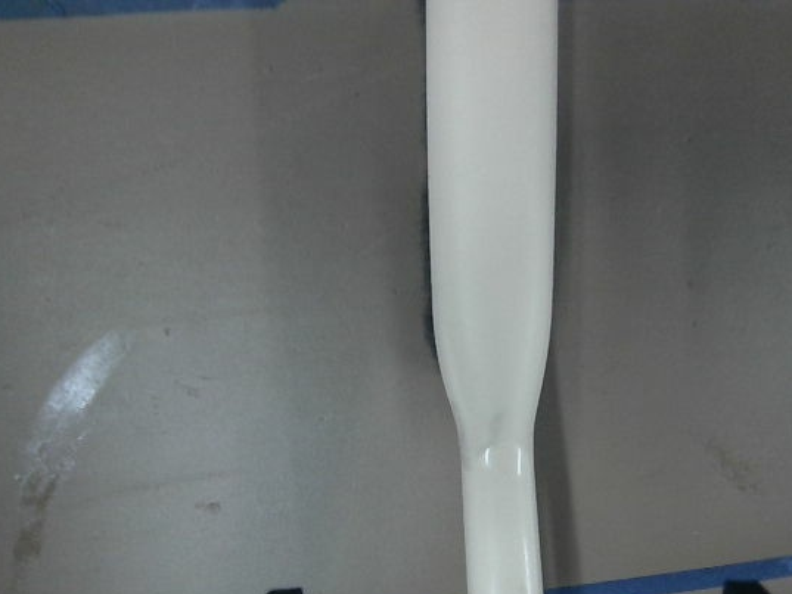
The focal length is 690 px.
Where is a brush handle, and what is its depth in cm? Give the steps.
Pixel: (491, 47)
Opposite edges: (438, 353), (546, 353)
Apparent span = 546 - 438 = 108 px
True span ≈ 3.4 cm
Distance from the camera = focal length × true span / apparent span = 690 × 3.4 / 108 = 21.7 cm
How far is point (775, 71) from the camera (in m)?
0.266
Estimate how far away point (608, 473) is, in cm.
28.5
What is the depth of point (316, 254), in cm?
25.4
